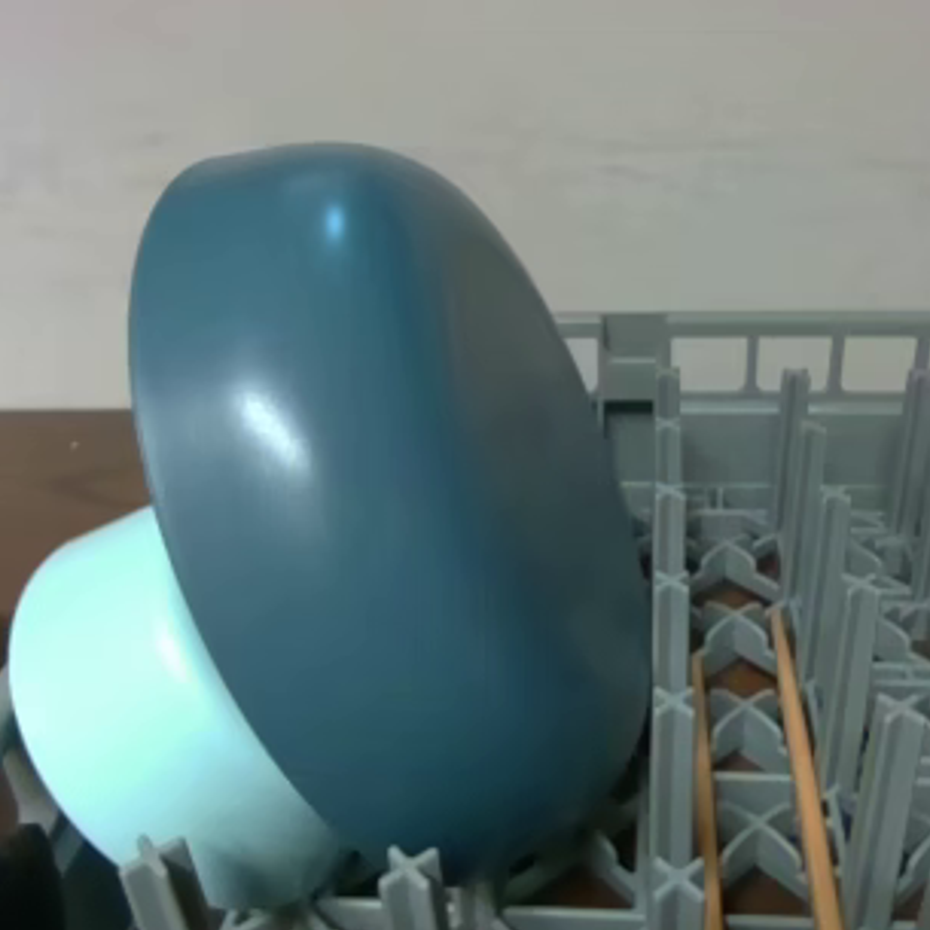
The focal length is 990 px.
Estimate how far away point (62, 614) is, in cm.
23.7
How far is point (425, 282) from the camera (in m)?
0.204
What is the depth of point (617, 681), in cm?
24.8
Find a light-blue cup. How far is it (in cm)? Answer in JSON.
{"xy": [150, 760], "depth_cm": 22.4}
